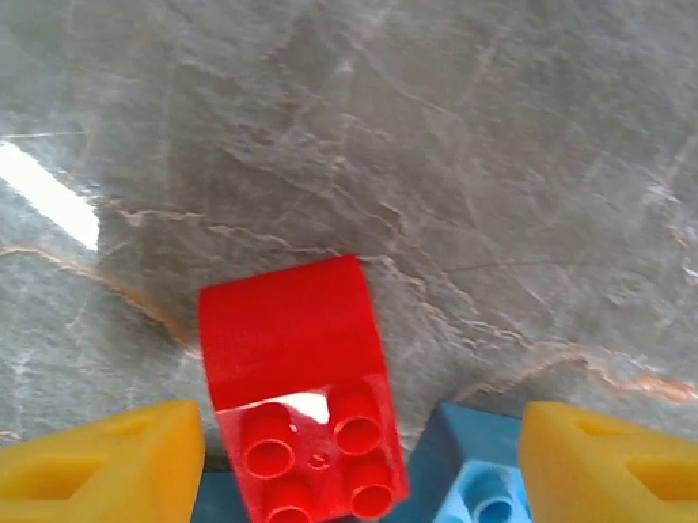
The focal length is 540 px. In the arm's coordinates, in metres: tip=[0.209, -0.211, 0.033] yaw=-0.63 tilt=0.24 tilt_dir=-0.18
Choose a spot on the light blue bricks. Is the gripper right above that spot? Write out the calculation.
Light blue bricks: pixel (469, 507)
Spot straight below the gripper: (357, 419)
Offset right in the picture ≈ 0.023 m
Offset up in the picture ≈ -0.027 m
Picture right, in the arm's axes = (cos(yaw), sin(yaw)) = (cos(-0.63), sin(-0.63)) = (0.808, -0.589)
Picture up, in the arm's axes = (-sin(yaw), cos(yaw)) = (0.589, 0.808)
Move = offset right · picture right + offset up · picture up = 0.023 · (0.808, -0.589) + (-0.027) · (0.589, 0.808) = (0.003, -0.035) m
Target = tip + move = (0.209, -0.211) + (0.003, -0.035) = (0.212, -0.246) m
Distance to move = √(0.003² + (-0.035)²) = 0.035 m
Lined up (within 0.02 m)? 0.035 ≥ 0.02, so no
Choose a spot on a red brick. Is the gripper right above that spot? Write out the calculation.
Red brick: pixel (298, 405)
Spot straight below the gripper: (357, 419)
Offset right in the picture ≈ -0.010 m
Offset up in the picture ≈ 0.002 m
Picture right, in the arm's axes = (cos(yaw), sin(yaw)) = (cos(-0.63), sin(-0.63)) = (0.808, -0.589)
Picture up, in the arm's axes = (-sin(yaw), cos(yaw)) = (0.589, 0.808)
Move = offset right · picture right + offset up · picture up = -0.010 · (0.808, -0.589) + 0.002 · (0.589, 0.808) = (-0.007, 0.008) m
Target = tip + move = (0.209, -0.211) + (-0.007, 0.008) = (0.202, -0.203) m
Distance to move = √((-0.007)² + 0.008²) = 0.011 m
Lined up (within 0.02 m)? 0.011 < 0.02, so yes
